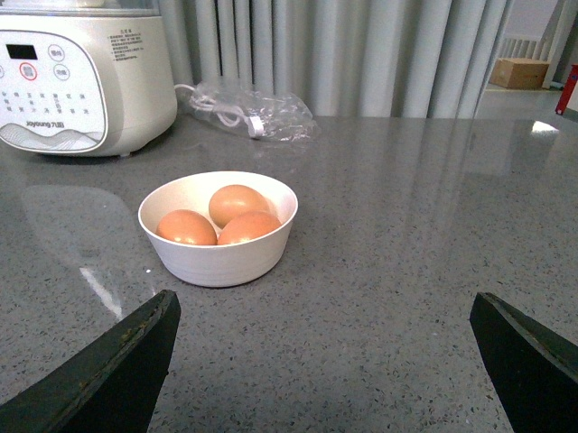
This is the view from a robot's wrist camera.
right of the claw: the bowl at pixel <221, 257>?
nope

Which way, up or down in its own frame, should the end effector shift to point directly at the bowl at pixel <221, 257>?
Shift down.

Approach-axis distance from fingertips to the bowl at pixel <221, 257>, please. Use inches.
It's 4.4 inches.

